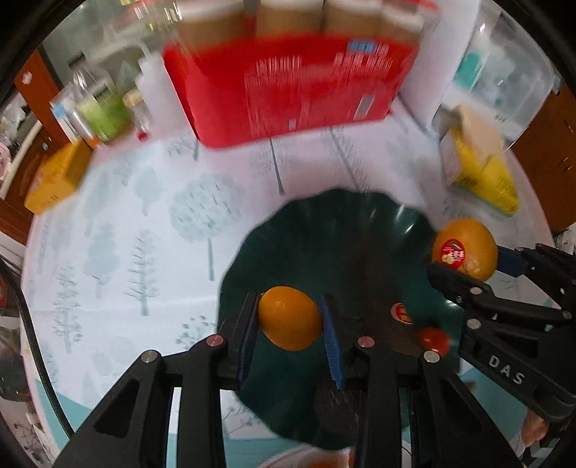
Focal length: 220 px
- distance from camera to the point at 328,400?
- 12.0 centimeters
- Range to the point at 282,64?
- 15.2 centimeters
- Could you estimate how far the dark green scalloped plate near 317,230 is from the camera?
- 20.5 centimeters
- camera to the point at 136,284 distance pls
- 19.7 centimeters
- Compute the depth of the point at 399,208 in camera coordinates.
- 20.1 centimeters
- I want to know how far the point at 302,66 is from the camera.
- 15.9 centimeters
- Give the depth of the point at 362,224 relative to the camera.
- 20.8 centimeters
